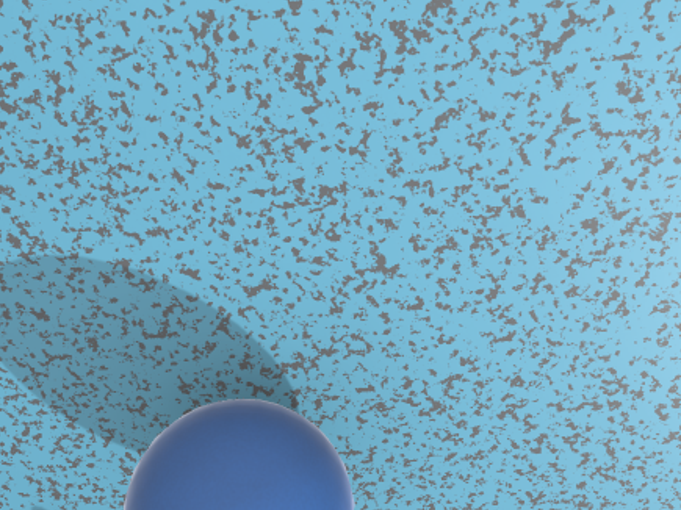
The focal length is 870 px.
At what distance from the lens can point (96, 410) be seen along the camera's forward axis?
0.238 meters

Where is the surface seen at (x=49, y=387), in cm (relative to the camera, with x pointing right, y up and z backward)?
(-7.8, -3.6, -23.4)

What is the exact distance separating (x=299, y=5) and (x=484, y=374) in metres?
0.106

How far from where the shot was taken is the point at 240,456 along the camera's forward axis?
196mm

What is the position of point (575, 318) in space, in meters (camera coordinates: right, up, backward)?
(0.058, -0.016, -0.214)

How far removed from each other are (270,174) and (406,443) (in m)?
0.090

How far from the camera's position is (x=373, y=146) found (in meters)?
0.190

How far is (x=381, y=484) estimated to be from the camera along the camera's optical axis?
250 millimetres

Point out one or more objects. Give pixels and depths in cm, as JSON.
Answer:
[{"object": "ball", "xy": [240, 479], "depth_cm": 19.2}]

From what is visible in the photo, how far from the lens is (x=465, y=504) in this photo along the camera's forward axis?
0.253 metres

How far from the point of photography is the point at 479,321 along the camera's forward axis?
0.216 m

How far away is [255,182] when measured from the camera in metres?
0.197

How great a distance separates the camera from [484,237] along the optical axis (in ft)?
0.663
